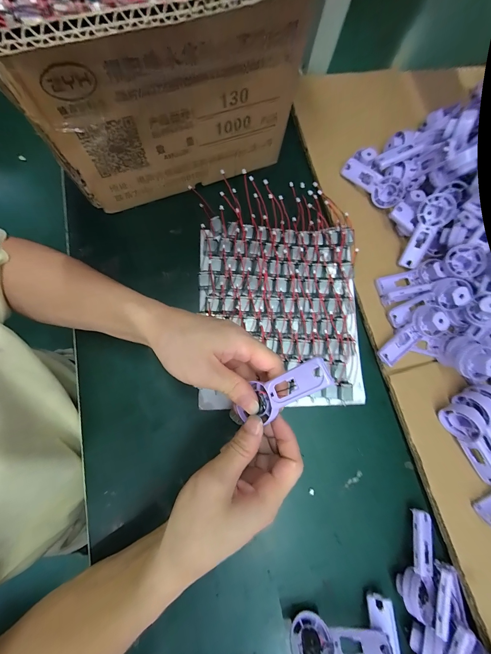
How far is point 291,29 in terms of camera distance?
0.754 ft

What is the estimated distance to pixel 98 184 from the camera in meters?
0.302

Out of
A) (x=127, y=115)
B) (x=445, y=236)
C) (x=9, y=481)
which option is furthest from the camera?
(x=445, y=236)

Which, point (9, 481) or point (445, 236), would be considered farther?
point (445, 236)

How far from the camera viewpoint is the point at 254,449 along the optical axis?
209 mm

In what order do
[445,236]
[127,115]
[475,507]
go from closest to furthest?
[127,115]
[475,507]
[445,236]

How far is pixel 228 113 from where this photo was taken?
0.282 metres

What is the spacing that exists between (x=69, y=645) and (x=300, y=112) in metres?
0.673

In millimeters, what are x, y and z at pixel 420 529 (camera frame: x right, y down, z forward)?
(192, 222, 273)

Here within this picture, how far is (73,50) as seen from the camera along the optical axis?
0.183 meters

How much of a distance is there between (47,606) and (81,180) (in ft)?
1.384

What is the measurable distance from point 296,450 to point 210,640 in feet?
0.767

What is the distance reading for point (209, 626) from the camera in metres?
0.262

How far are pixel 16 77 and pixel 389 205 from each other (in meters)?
0.422

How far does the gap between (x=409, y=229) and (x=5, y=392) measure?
502 mm

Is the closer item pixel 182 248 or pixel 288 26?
pixel 288 26

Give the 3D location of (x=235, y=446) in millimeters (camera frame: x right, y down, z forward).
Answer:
(-8, 99, 206)

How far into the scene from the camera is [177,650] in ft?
0.820

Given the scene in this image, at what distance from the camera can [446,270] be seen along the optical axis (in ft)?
1.041

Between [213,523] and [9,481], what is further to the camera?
[9,481]

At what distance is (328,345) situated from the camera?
0.318 m

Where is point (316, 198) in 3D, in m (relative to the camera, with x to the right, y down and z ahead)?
(0.093, -0.168, 0.326)

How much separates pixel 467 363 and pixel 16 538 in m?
0.522
